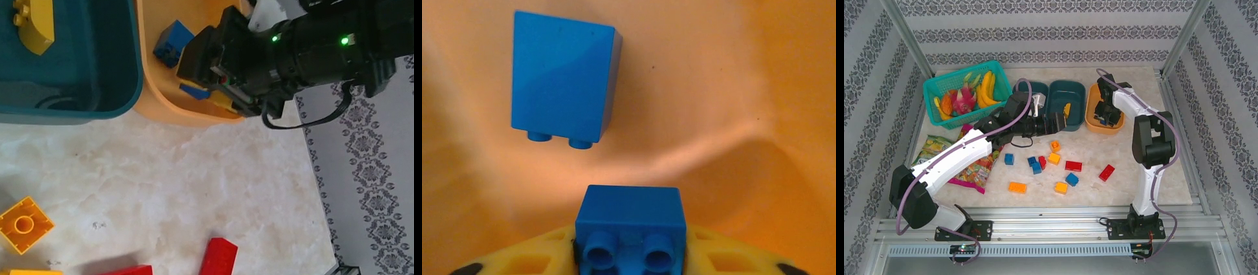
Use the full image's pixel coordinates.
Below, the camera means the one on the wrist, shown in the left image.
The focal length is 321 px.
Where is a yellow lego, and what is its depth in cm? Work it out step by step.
Pixel: (34, 14)
Edges: (13, 19), (54, 17)
Apparent size = √((54 − 13)² + (19 − 17)²) = 41 px
Real size ≈ 3.5 cm
Depth = focal length × real size ÷ apparent size = 321 × 3.5 ÷ 41 = 27.4 cm
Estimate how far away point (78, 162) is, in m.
0.312
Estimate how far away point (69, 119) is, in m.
0.252
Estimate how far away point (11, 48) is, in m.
0.286
